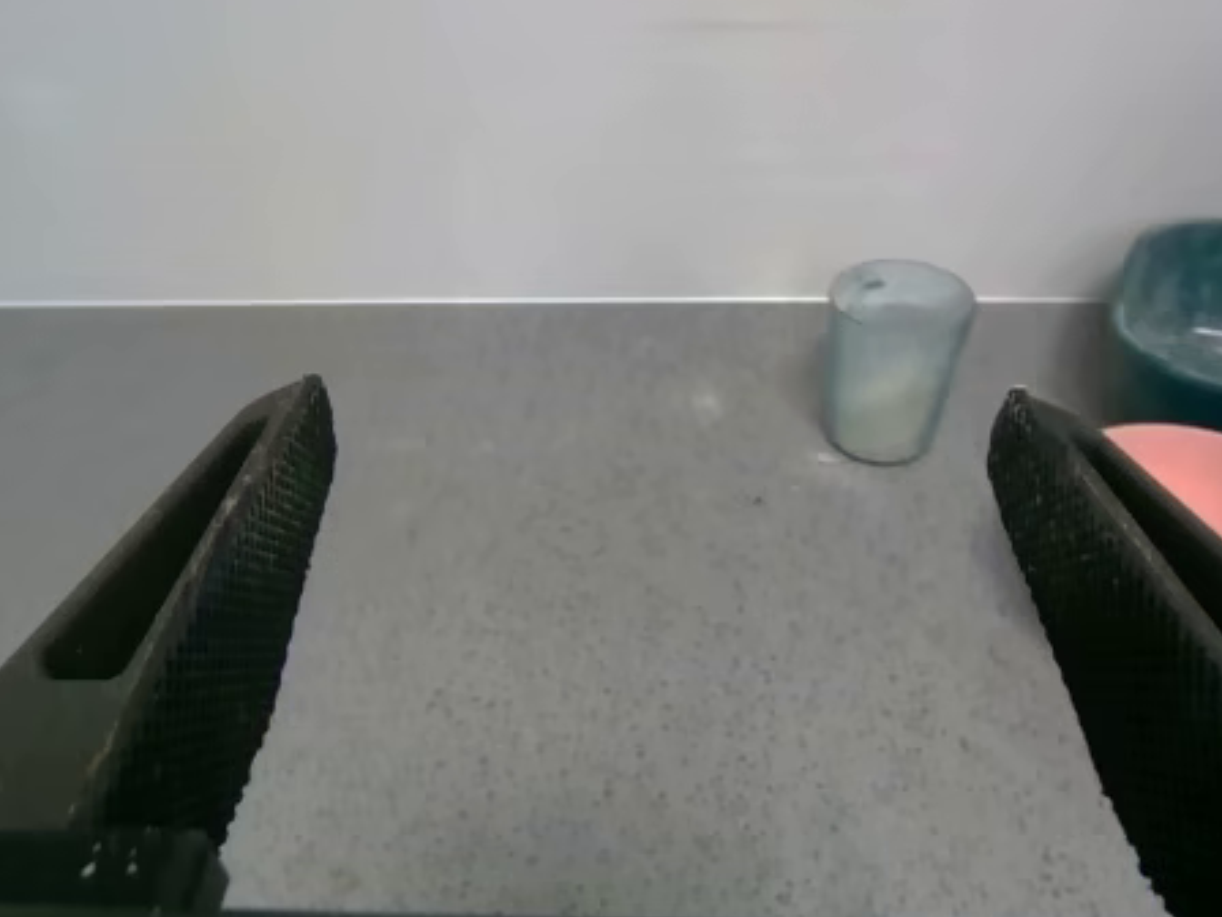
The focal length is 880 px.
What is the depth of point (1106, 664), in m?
0.093
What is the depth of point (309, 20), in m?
0.631
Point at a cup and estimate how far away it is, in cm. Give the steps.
Location: (901, 364)
Edges: (869, 463), (910, 260)
Apparent size = √((910 − 869)² + (463 − 260)²) = 207 px
Real size ≈ 13.2 cm
Depth = focal length × real size ÷ apparent size = 880 × 13.2 ÷ 207 = 56.1 cm
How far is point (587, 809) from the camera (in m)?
0.411
